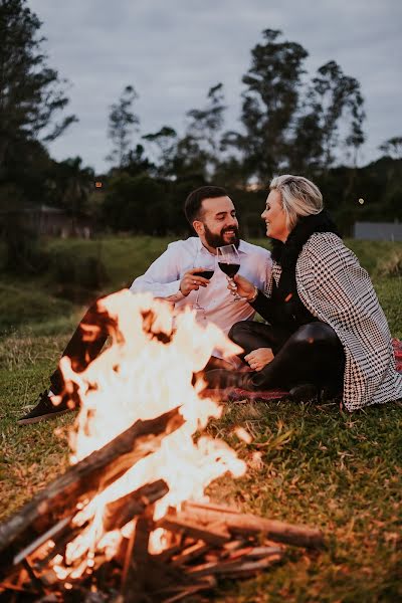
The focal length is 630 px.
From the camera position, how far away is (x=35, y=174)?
31.6 metres

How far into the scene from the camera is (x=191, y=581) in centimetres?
262

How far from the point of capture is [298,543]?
278 cm

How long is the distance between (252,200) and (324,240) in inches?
1077

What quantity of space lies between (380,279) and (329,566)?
914 cm

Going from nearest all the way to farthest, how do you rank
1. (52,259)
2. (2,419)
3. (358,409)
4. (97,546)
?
(97,546) < (358,409) < (2,419) < (52,259)

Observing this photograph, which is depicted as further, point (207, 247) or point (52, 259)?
point (52, 259)

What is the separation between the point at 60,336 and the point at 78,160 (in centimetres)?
3906

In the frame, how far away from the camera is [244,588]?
2621mm

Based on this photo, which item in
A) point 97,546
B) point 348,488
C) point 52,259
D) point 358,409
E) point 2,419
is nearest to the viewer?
point 97,546

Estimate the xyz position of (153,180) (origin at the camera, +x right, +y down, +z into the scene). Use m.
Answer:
(-2.61, -6.61, 34.34)

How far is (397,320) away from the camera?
8.06 m

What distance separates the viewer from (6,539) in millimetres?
2646

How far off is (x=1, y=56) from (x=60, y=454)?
29.8m

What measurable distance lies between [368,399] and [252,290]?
115 centimetres

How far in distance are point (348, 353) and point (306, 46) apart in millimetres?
36925

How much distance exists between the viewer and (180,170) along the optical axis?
37.1 metres

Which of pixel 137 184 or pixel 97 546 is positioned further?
pixel 137 184

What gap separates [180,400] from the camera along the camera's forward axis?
146 inches

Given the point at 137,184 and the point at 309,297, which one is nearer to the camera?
the point at 309,297

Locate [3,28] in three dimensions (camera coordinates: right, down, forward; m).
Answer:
(-9.05, -12.50, 28.81)

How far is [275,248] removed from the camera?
4.92 meters

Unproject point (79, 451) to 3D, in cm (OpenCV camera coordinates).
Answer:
(-68, 85, 355)
